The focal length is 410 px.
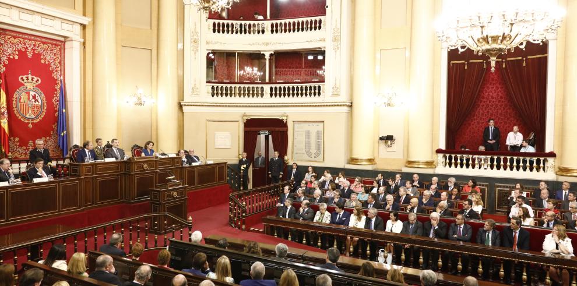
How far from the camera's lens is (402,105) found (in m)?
11.6

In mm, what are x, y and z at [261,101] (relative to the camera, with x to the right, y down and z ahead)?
(-844, -1335, 13039)

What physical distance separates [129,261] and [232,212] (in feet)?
12.6

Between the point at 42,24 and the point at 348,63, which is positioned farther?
the point at 348,63

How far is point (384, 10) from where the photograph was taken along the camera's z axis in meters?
11.8

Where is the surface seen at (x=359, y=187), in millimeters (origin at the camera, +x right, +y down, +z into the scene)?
(1692, 1072, 9789)

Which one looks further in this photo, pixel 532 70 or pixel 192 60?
pixel 192 60

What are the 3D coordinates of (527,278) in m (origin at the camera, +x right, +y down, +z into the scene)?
(3.06, 1.74, 5.25)

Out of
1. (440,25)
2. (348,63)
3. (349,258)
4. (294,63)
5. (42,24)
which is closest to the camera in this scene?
(349,258)

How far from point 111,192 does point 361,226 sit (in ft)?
15.9

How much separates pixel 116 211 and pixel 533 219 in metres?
7.47

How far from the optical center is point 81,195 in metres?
7.39

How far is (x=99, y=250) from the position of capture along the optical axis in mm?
5145

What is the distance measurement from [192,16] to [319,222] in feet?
28.5

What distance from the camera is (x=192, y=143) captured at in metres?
12.8

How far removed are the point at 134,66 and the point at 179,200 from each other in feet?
18.5

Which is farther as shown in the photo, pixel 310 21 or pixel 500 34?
pixel 310 21

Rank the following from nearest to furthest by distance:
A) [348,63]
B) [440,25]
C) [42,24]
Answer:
[440,25]
[42,24]
[348,63]

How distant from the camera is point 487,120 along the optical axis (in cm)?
1143

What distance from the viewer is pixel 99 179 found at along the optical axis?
778cm

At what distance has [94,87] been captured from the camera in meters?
10.9

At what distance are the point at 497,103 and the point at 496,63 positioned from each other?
1094mm

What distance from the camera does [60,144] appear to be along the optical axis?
10328 millimetres
